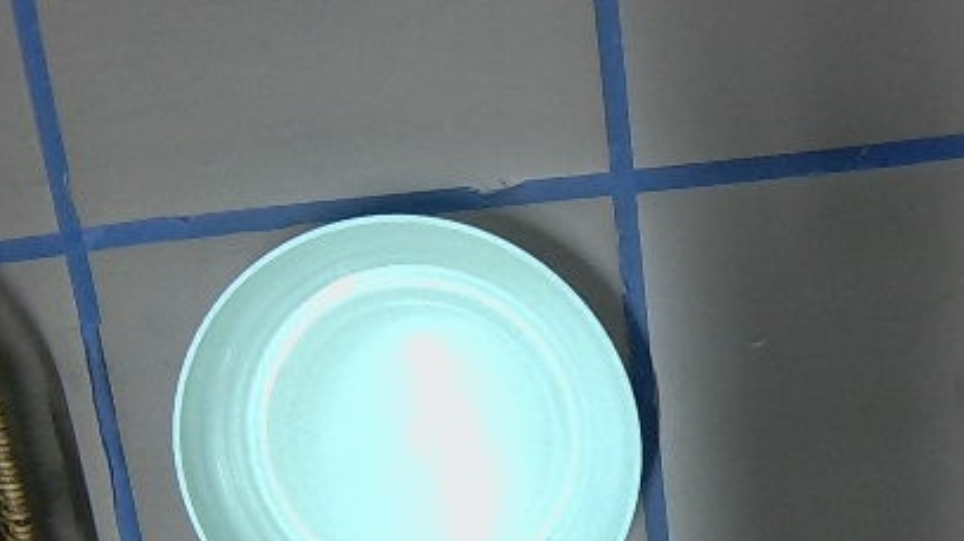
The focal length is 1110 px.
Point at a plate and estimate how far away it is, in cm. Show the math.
Pixel: (407, 426)
Edges: (184, 371), (633, 509)
Apparent size = sqrt((633 - 184)^2 + (509 - 371)^2) = 470 px
True size ≈ 19.4 cm
Depth = focal length * true size / apparent size = 1110 * 19.4 / 470 = 45.8 cm
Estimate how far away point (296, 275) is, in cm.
45.0
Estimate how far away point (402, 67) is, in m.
0.446
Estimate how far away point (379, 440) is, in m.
0.475
